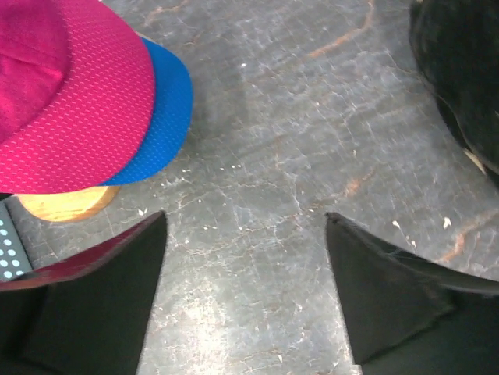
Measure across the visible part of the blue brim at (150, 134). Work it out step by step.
Real span ≈ 12.5 cm
Opposite edges: (137, 181), (173, 54)
Span in the image = √((173 - 137)² + (181 - 54)²) = 132 px
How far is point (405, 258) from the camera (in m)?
0.091
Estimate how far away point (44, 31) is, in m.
0.187
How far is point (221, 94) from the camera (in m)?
0.378
